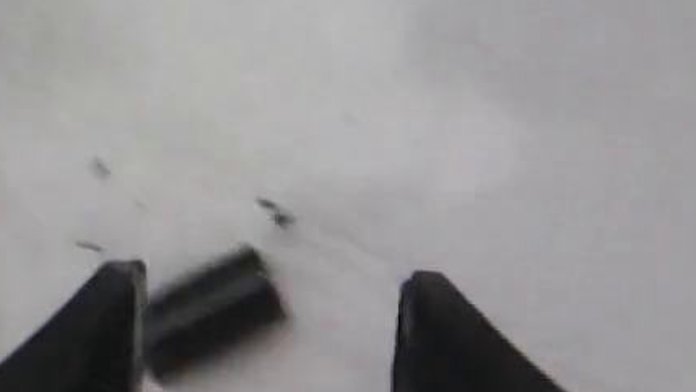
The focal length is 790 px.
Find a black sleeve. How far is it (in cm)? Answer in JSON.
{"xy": [213, 311], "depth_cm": 18.5}
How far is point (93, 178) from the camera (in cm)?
19.1
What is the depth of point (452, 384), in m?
0.087
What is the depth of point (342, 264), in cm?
18.9
